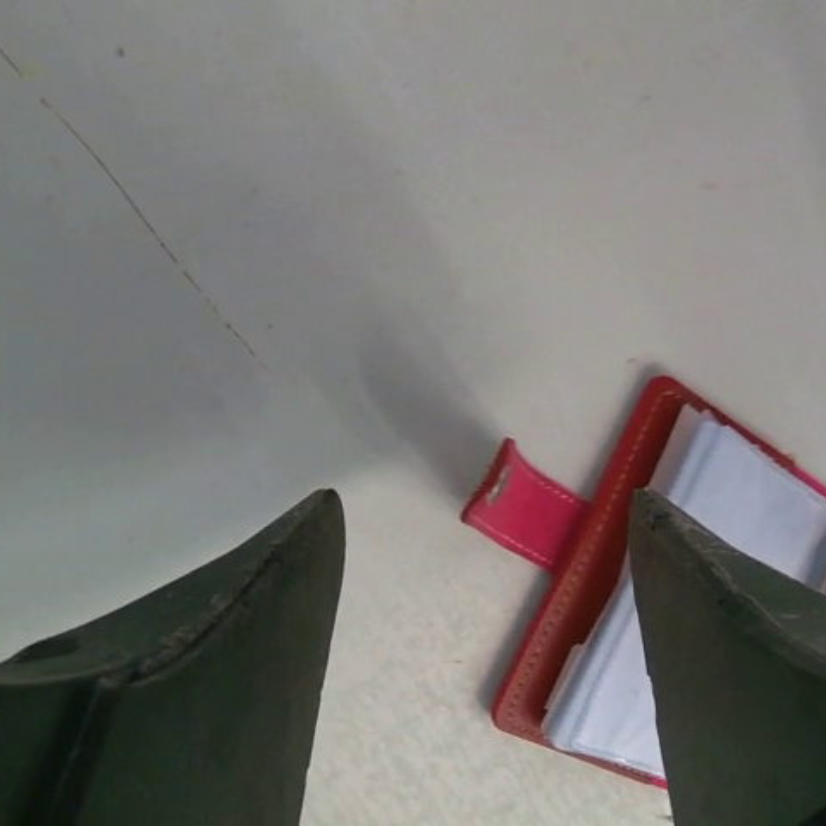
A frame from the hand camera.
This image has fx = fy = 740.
<question>Relative to the gripper, how far over to the left or right is the red card holder at x=517, y=494?</question>
<answer>Right by 0.8 centimetres</answer>
<question>How far must the end effector move forward until its tips are level with the red card holder at x=517, y=494?
(a) 5.0 centimetres
(b) 2.4 centimetres
(c) 21.7 centimetres
(d) 10.4 centimetres</question>
<answer>(b) 2.4 centimetres</answer>
